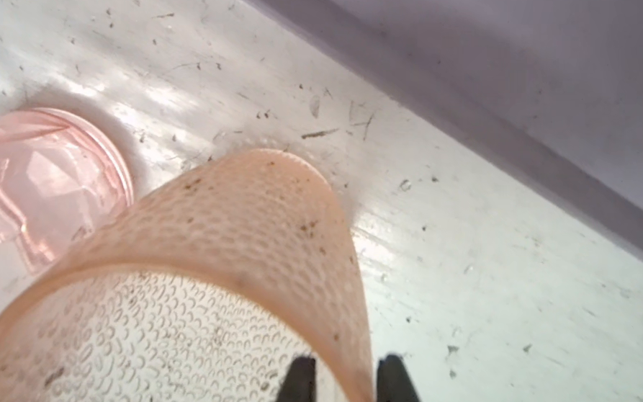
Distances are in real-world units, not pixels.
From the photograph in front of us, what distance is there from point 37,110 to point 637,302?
0.201 metres

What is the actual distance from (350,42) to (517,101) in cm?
5.0

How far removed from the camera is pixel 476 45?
5.05 inches

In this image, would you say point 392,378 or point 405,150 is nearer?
point 392,378

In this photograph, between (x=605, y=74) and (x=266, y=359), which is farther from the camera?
(x=266, y=359)

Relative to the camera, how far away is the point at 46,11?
143mm

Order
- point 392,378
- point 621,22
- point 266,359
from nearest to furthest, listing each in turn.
1. point 392,378
2. point 621,22
3. point 266,359

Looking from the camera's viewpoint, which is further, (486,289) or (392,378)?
(486,289)

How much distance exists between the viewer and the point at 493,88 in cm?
13.2

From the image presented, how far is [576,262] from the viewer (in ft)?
0.519

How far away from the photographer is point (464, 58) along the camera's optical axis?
13.0 cm

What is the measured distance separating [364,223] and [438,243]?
0.025 m

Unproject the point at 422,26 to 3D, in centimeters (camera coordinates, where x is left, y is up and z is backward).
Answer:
(-2.8, 4.6, -12.9)

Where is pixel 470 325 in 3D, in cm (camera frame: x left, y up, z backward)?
(-5.1, -3.8, -17.4)

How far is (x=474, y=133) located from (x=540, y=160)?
2.1cm

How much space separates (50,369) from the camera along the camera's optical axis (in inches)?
4.52

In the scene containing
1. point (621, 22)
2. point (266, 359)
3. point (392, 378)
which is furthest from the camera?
point (266, 359)

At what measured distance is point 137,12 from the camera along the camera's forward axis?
0.460ft

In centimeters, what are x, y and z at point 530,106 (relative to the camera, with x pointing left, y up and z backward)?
(-6.0, 2.5, -13.3)

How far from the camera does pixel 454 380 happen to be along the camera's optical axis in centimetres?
18.4

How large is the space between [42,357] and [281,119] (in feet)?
0.261

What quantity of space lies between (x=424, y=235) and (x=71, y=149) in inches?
4.35

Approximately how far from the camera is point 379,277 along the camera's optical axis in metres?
0.170
